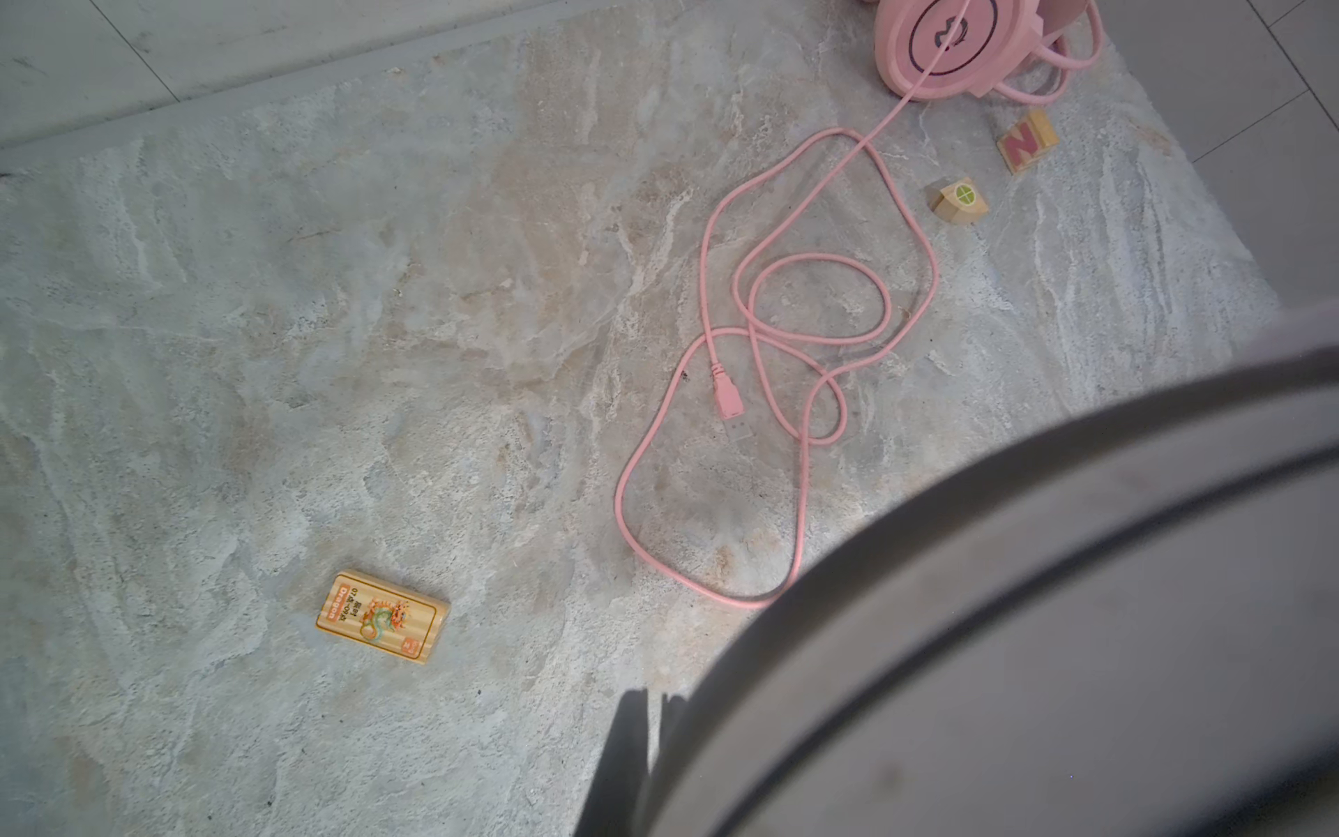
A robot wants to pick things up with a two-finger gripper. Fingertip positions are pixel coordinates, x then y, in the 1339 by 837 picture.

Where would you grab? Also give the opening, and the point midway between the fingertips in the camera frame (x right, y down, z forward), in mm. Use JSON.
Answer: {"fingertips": [[929, 181], [977, 238]], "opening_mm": 56, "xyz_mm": [241, -173, 368]}

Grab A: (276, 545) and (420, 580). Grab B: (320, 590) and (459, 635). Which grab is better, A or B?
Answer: B

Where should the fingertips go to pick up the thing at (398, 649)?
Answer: [[369, 665], [410, 566]]

